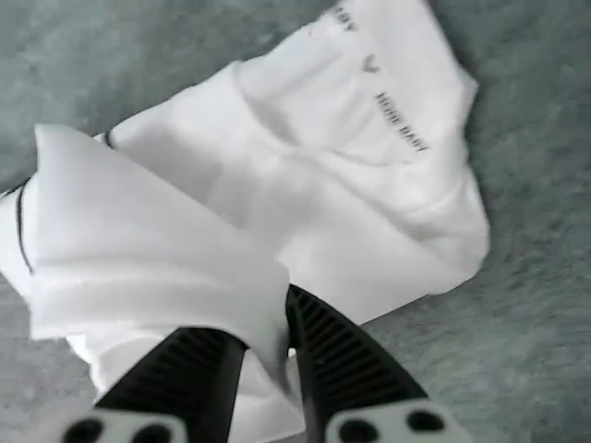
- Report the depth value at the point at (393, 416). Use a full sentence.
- The distance between the lens and the point at (393, 416) is 7.5 cm.
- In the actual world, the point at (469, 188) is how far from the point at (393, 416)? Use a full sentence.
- The Euclidean distance from the point at (469, 188) to the point at (393, 416) measures 11.0 cm.
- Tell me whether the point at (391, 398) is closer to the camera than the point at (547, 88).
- Yep.
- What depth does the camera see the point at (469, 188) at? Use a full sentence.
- The z-distance from the camera to the point at (469, 188) is 16.1 cm.
